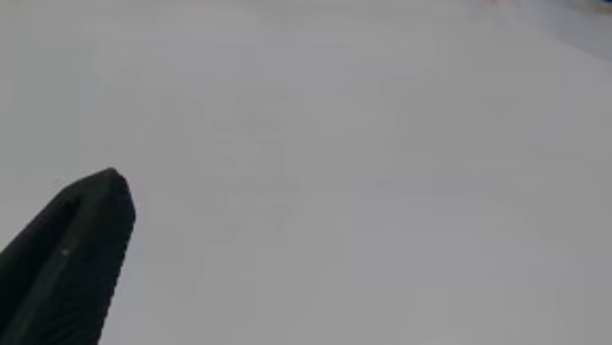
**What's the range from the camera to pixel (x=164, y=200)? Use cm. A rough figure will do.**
Approx. 33 centimetres

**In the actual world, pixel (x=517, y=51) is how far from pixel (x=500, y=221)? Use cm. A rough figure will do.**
Approx. 16 centimetres

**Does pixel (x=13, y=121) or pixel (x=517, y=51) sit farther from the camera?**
Pixel (x=517, y=51)

